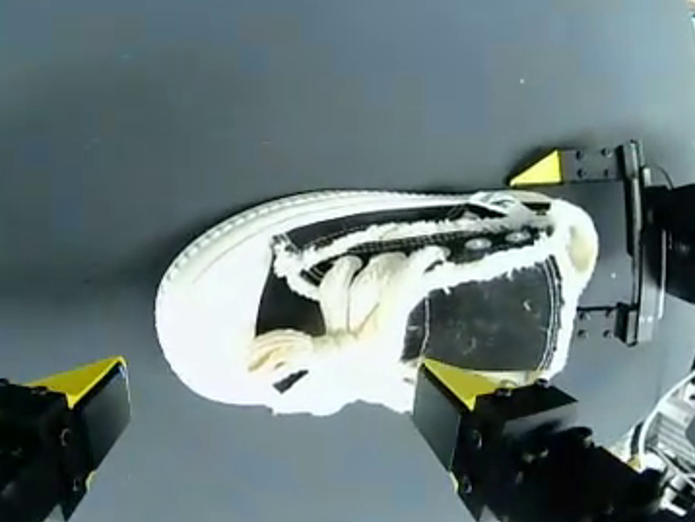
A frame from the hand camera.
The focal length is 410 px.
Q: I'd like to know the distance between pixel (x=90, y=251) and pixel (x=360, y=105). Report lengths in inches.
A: Approximately 6.6 in.
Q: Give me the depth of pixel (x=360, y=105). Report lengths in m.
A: Approximately 0.219 m.
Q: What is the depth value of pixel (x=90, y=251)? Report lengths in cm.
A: Approximately 18.5 cm.
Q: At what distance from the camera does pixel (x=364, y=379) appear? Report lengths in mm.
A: Approximately 156 mm.
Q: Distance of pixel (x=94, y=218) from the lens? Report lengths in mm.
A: Approximately 183 mm.
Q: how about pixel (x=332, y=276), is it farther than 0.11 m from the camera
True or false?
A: True.
